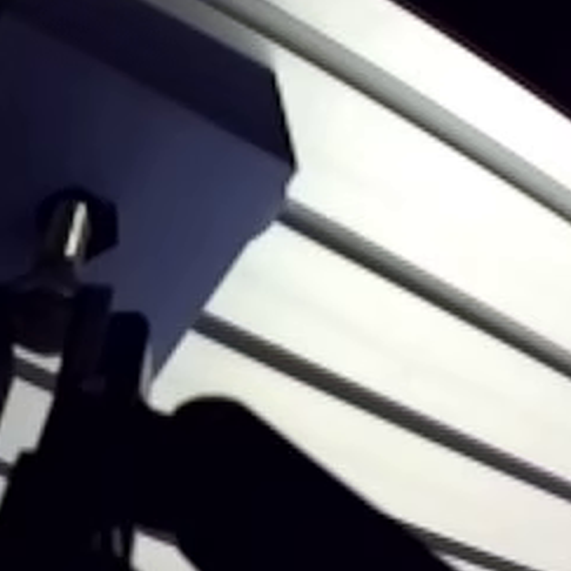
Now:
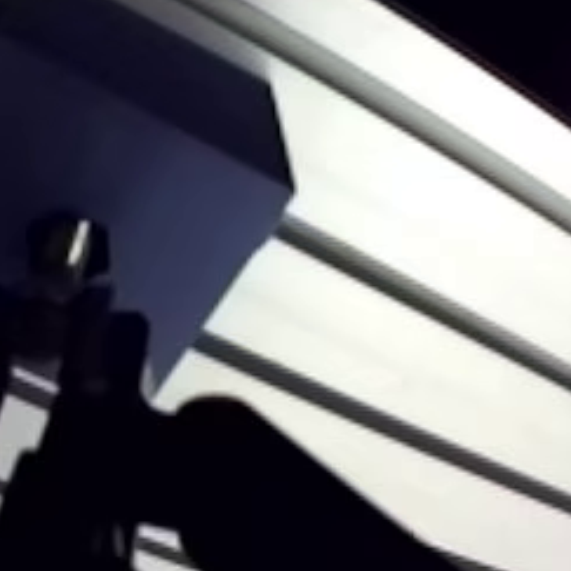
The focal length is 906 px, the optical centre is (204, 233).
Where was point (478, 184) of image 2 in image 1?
[476, 171]
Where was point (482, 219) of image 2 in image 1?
[481, 206]
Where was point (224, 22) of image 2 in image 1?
[229, 11]
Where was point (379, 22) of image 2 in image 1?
[379, 12]
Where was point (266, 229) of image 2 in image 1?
[269, 213]
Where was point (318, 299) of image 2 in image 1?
[320, 283]
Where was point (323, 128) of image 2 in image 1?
[325, 114]
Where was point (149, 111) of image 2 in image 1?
[156, 91]
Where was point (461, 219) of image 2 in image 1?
[460, 205]
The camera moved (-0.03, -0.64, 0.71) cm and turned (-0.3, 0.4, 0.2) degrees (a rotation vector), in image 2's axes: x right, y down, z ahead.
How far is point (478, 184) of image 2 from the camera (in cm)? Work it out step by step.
In image 1: (476, 171)
Lens distortion: too large to triangulate
Estimated depth ≈ 27.3 cm
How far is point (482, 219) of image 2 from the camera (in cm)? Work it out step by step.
In image 1: (481, 206)
Lens distortion: too large to triangulate
Estimated depth ≈ 27.9 cm
